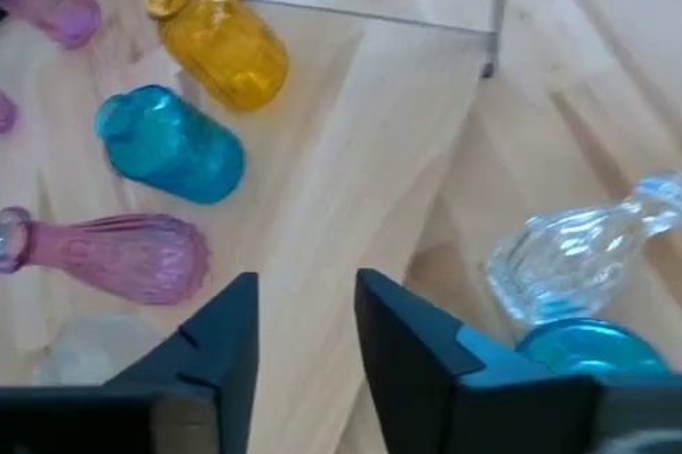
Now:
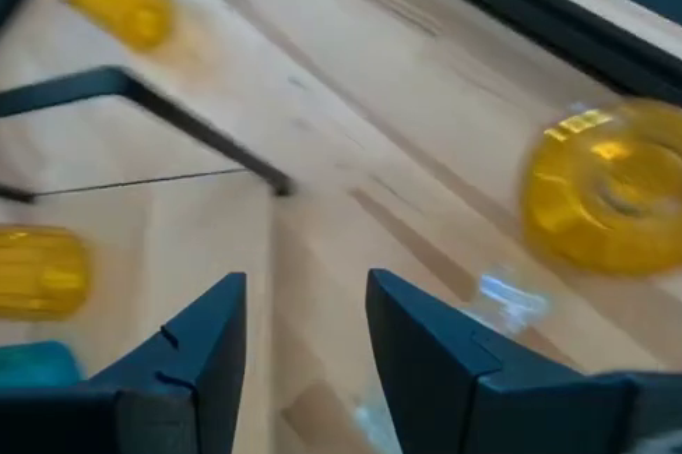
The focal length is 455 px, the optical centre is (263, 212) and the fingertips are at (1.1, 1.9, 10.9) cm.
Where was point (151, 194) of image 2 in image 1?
[363, 34]
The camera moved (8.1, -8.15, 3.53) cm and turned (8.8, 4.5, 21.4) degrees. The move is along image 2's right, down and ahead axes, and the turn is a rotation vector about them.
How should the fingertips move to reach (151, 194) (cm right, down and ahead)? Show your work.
Match in image 1: (363, 34)
Lens distortion: small
Corrected for the turn = (363, 34) rotated by (-8.8, -4.5, -21.4) degrees = (268, 94)
Disparity in x = 268 - 151 = 117 px
Pixels from centre = 268 - 263 = 5 px
Depth = (focal length · move right - pixels from centre · move ahead) / disparity = (455 · 8.1 - 5 · 3.53) / 117 = (3685.5 - 17.65) / 117 = 3667.85 / 117 = 31.3 cm
Right of the camera = (x - centre x) · depth / focal length = (151 - 263) · 31.3 / 455 = -7.7 cm
Down from the camera = (y - centre y) · depth / focal length = (194 - 212) · 31.3 / 455 = -1.2 cm
From the fingertips = (right, down, depth) - fingertips = (-7.7, -1.2, 31.3) - (1.1, 1.9, 10.9) = (-8.8, -3.1, 20.4) cm
Would the fingertips close on that exact spot? no
